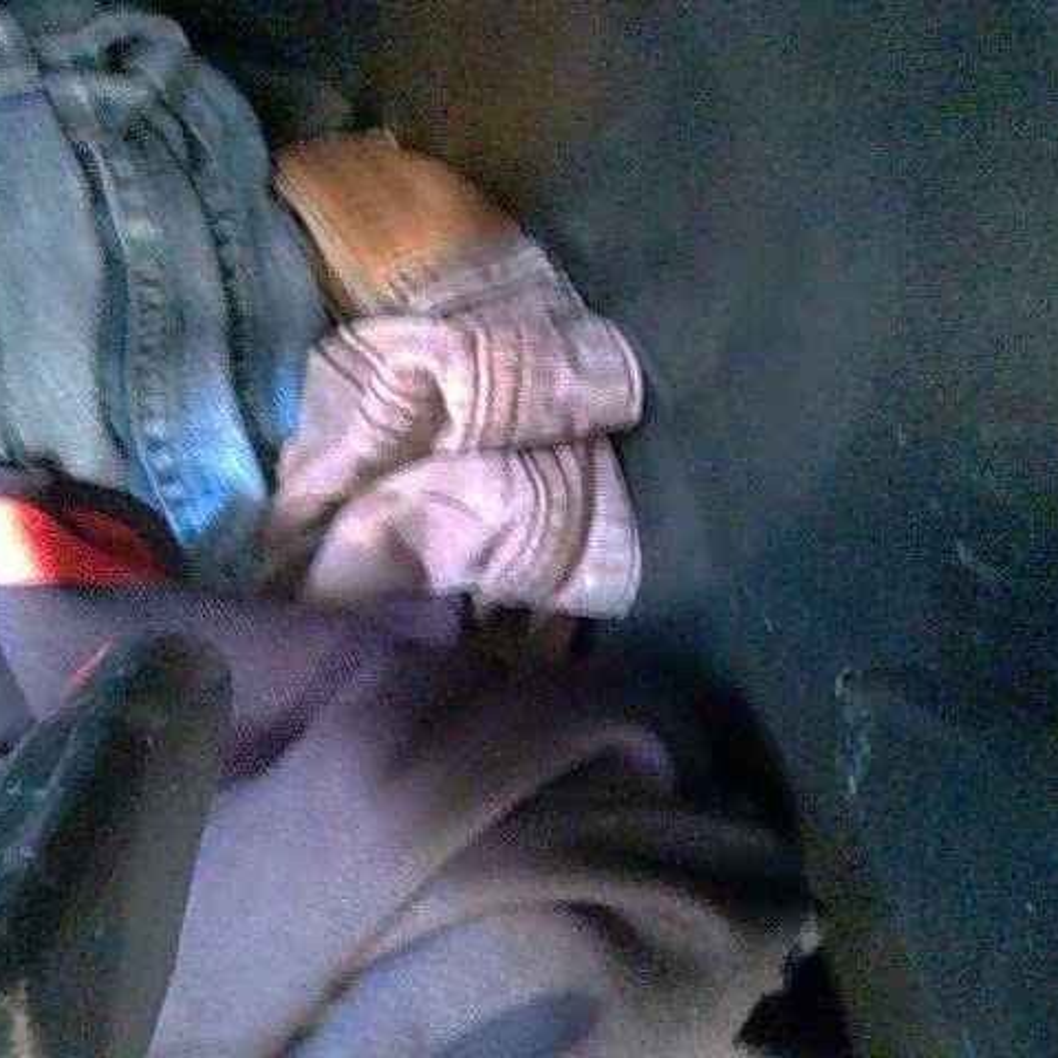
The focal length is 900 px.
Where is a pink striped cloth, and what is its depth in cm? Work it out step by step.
Location: (450, 463)
Edges: (302, 413), (619, 429)
Apparent size = √((619 - 302)² + (429 - 413)²) = 317 px
Physical size ≈ 7.3 cm
Distance from the camera = focal length × physical size / apparent size = 900 × 7.3 / 317 = 20.7 cm
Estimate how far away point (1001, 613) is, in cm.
9.3
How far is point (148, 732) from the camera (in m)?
0.076
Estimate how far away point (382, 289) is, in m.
0.210
